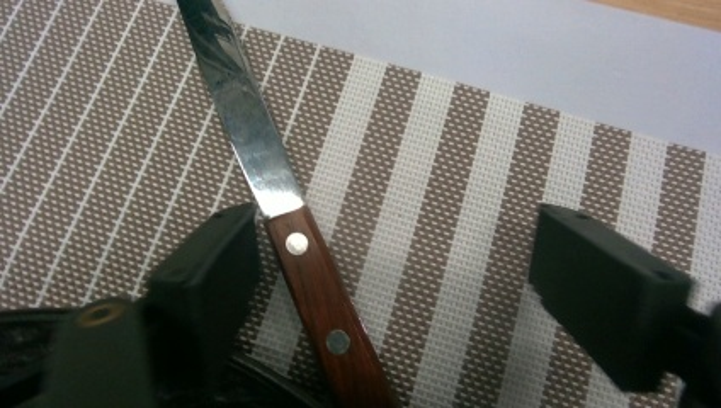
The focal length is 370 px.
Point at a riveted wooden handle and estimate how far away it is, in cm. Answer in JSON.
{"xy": [346, 354], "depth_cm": 9.2}
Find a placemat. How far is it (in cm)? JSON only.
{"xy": [431, 158], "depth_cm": 11.3}
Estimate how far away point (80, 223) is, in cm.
10.9
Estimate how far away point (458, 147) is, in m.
0.11
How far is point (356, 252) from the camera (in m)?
0.11
